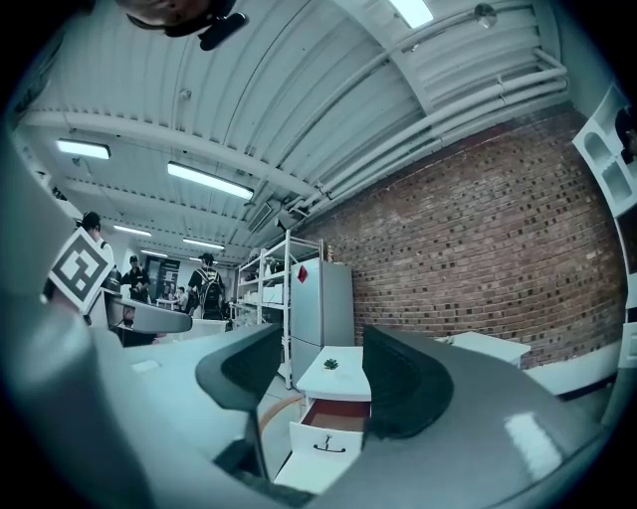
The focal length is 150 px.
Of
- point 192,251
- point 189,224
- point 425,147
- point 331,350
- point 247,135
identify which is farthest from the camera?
point 192,251

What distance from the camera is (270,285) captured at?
8.208 feet

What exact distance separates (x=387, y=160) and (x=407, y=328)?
1672mm

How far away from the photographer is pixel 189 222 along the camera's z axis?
306.0cm

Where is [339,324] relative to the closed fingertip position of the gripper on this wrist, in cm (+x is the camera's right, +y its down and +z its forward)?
(19.3, 67.6, 129.3)

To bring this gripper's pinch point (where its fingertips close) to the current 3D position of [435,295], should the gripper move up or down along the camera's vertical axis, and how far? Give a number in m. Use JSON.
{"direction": "down", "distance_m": 0.321}

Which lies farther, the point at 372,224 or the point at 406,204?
the point at 372,224

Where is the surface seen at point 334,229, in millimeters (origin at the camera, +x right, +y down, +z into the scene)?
(199, -325, 2148)

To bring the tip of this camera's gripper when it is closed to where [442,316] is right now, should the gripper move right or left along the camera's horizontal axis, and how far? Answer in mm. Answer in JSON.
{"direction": "right", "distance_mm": 1003}

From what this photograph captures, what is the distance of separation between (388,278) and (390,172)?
48.04 inches

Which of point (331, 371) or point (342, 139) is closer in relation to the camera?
point (331, 371)

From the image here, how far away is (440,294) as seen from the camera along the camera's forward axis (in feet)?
3.375

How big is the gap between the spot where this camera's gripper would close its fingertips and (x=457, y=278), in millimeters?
1392

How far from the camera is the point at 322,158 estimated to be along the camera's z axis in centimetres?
176.8

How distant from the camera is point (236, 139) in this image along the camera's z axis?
1368 millimetres

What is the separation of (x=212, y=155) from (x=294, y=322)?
2121mm

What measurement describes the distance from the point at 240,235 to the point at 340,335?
12.306 feet

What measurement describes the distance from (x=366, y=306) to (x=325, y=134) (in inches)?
77.79

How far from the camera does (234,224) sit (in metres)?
3.246

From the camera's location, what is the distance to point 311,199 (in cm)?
202.7

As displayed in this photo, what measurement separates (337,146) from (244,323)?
343.9cm

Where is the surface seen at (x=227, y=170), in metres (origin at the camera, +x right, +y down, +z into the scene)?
(-1.352, -1.172, 1.803)

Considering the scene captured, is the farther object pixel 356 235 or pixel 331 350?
pixel 356 235

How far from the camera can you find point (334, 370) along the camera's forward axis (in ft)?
2.092

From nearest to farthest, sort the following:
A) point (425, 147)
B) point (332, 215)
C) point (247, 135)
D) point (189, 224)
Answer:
point (425, 147)
point (247, 135)
point (332, 215)
point (189, 224)

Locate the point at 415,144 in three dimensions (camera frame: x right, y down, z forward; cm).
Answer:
(91.4, -103.8, 112.7)

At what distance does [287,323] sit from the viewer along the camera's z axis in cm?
156.4
